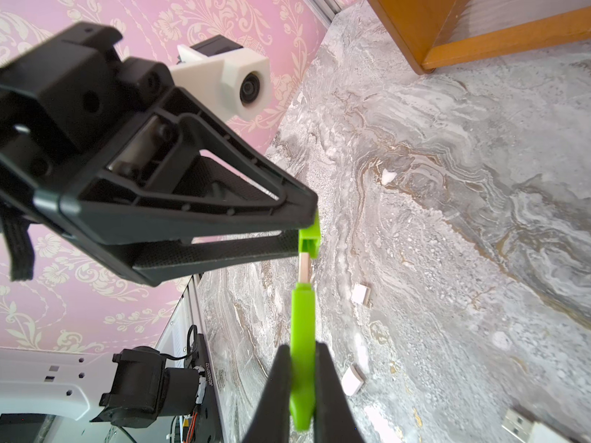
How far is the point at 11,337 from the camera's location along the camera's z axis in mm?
556

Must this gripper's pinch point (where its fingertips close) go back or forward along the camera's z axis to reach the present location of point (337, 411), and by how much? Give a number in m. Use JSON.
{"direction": "back", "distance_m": 0.032}

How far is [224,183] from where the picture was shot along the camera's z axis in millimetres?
130

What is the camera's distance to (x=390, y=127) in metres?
0.312

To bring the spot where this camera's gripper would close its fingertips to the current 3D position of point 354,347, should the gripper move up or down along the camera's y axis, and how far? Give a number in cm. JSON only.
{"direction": "down", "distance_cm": 6.8}

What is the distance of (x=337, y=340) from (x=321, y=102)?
393 mm

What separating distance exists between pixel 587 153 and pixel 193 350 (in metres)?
0.588

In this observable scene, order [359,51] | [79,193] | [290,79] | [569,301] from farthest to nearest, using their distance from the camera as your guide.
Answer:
[290,79]
[359,51]
[569,301]
[79,193]

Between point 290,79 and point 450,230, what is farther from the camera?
point 290,79

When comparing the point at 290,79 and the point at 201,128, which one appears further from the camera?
the point at 290,79

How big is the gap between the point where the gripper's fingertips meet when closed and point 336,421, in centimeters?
3.6

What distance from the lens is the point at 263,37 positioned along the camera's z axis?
1.881ft

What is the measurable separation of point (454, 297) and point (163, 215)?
21.3cm

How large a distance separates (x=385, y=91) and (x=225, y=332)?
0.449 meters

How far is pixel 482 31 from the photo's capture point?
0.257 metres

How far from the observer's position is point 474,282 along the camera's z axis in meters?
0.190

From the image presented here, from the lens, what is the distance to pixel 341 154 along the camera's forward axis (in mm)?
371

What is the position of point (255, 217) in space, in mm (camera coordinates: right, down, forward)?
(-15, -2, 95)

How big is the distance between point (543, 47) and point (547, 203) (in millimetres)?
123

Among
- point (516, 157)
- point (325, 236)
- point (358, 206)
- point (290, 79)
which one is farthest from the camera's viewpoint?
point (290, 79)

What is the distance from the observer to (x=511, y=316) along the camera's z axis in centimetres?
16.7

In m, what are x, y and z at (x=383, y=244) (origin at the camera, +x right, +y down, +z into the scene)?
(0.094, 0.022, 0.263)

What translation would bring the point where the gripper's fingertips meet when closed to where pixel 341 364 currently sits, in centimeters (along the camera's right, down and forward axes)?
(4.5, 8.6, 15.8)

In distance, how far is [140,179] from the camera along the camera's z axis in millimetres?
94

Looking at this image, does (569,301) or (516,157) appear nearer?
(569,301)

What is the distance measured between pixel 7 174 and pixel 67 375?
0.359 meters

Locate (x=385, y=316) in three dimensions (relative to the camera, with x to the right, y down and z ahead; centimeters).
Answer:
(8.6, 8.4, 23.5)
